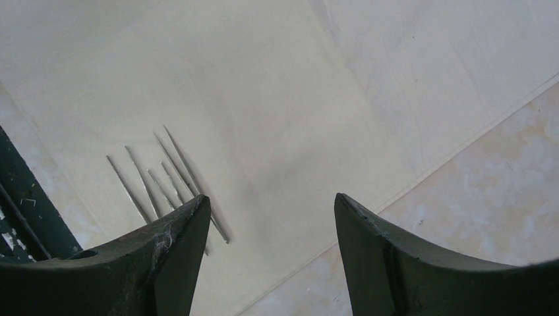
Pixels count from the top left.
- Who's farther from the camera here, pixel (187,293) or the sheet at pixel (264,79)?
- The sheet at pixel (264,79).
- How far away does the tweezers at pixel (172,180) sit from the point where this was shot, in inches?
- 11.1 inches.
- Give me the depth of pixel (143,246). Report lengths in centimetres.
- 8.0 centimetres.
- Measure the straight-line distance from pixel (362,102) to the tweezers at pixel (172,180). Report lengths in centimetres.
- 21.3 centimetres.
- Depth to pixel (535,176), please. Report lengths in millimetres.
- 330 millimetres.
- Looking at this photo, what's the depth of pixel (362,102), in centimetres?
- 30.7 centimetres.
